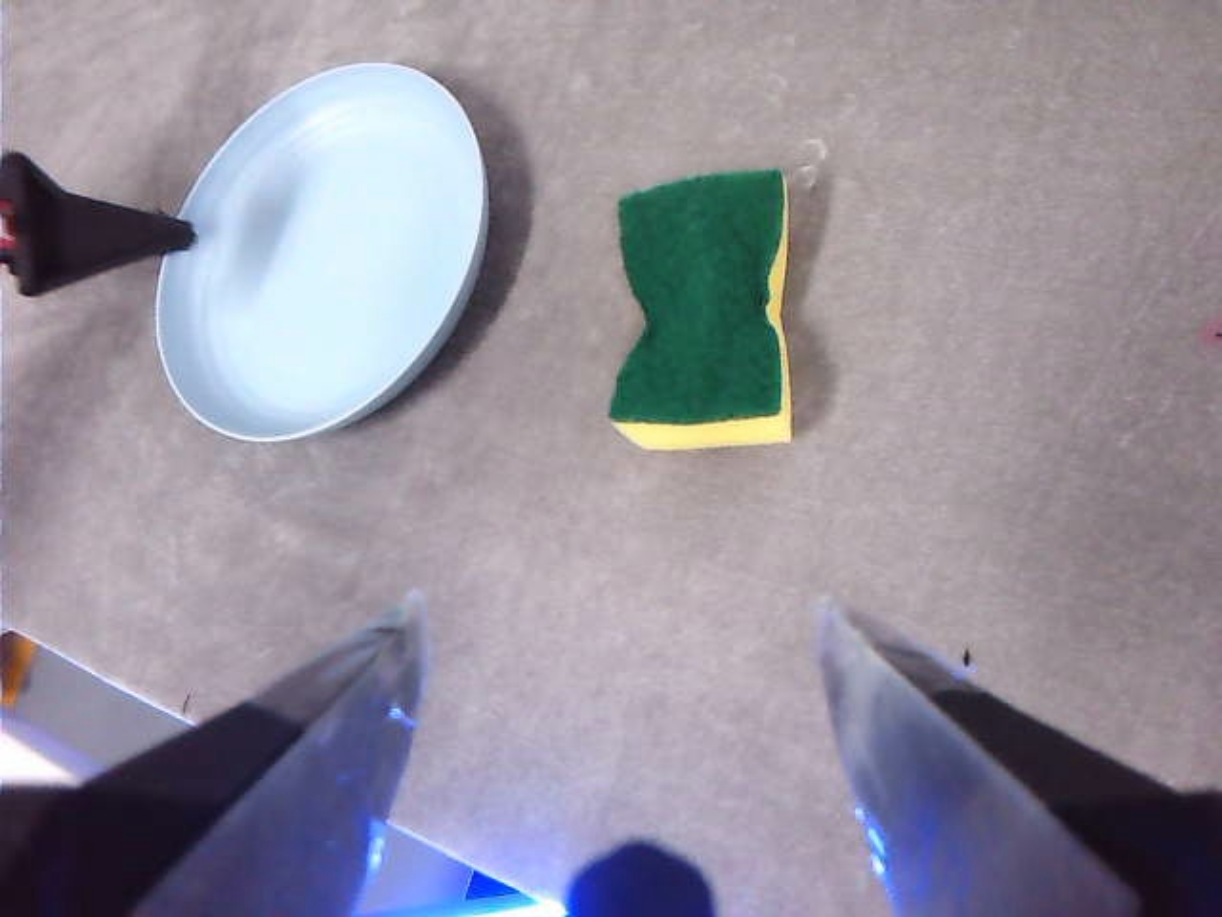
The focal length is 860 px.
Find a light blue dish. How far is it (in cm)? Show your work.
Pixel: (337, 214)
Endpoints: (210, 425), (437, 85)
Apparent span = sqrt((437 - 210)**2 + (425 - 85)**2) = 409 px
True span ~ 19.7 cm
Distance from the camera = focal length * true span / apparent span = 860 * 19.7 / 409 = 41.4 cm
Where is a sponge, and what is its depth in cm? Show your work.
Pixel: (701, 383)
Endpoints: (696, 177), (701, 447)
Apparent span = sqrt((701 - 696)**2 + (447 - 177)**2) = 270 px
True span ~ 10.4 cm
Distance from the camera = focal length * true span / apparent span = 860 * 10.4 / 270 = 33.1 cm
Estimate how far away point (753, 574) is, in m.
0.32
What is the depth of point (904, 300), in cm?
32.5
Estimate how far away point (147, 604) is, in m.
0.44
